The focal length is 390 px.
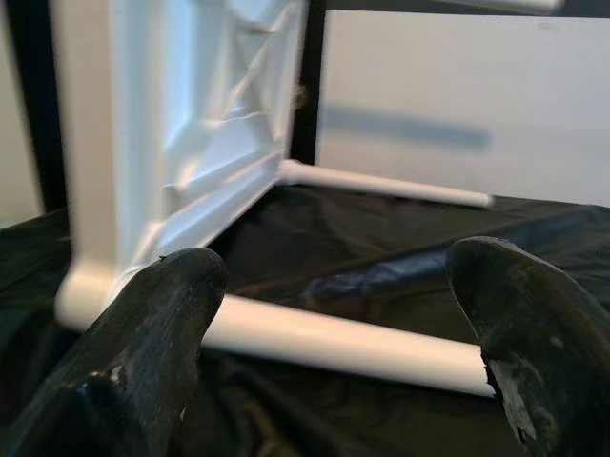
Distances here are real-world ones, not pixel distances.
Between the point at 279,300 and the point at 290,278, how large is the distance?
41mm

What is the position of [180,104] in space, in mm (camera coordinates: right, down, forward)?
(-98, -94, 304)

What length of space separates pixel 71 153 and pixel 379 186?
54.0cm

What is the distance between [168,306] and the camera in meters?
0.07

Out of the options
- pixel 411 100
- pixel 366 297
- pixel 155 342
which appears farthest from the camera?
pixel 411 100

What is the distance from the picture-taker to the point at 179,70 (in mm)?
292

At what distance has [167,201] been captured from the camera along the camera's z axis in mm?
301

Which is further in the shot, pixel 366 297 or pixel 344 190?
pixel 344 190

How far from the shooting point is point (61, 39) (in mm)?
221

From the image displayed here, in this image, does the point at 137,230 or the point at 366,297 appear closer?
the point at 137,230

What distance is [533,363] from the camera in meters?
0.07

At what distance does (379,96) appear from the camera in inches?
33.19

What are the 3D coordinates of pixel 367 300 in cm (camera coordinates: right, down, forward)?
(5.7, 7.1, 35.3)

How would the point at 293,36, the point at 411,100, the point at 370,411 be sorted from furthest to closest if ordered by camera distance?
1. the point at 411,100
2. the point at 293,36
3. the point at 370,411

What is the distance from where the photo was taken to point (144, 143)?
0.26 meters

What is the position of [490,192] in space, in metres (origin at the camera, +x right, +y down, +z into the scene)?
(0.402, -0.066, 0.834)

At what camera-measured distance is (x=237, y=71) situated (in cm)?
41.4

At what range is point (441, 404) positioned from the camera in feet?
0.78

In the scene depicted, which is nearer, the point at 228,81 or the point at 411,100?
the point at 228,81

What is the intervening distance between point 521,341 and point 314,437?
0.530ft

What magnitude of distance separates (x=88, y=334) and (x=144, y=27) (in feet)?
0.75

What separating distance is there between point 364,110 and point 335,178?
0.23 m

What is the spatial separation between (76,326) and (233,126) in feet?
0.84
